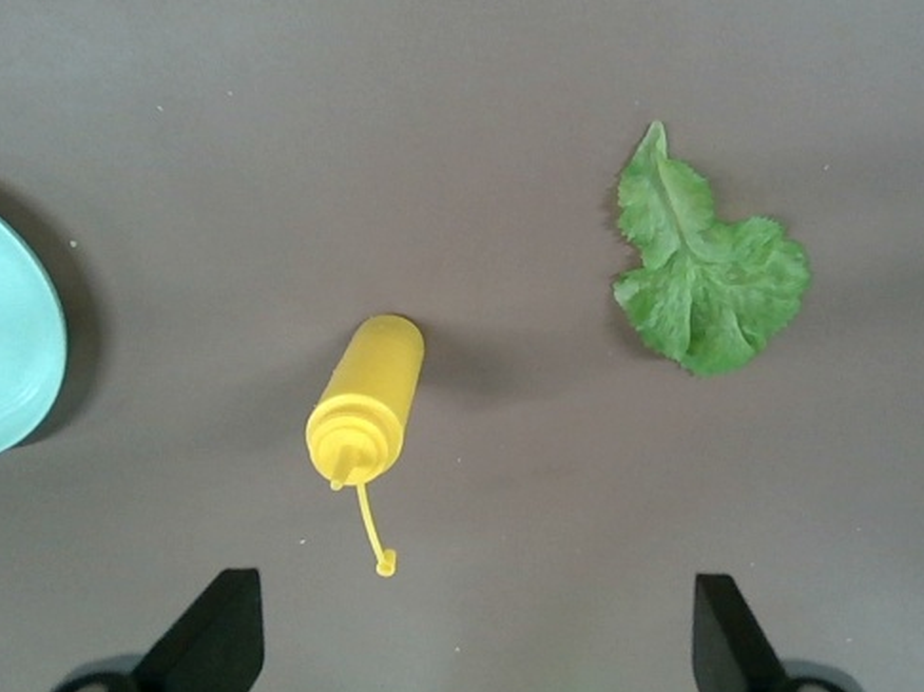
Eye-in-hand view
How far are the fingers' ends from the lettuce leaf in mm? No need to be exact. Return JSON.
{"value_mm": 354}

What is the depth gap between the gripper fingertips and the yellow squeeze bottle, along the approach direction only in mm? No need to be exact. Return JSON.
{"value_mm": 189}

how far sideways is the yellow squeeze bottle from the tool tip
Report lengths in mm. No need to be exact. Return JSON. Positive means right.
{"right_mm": -71}

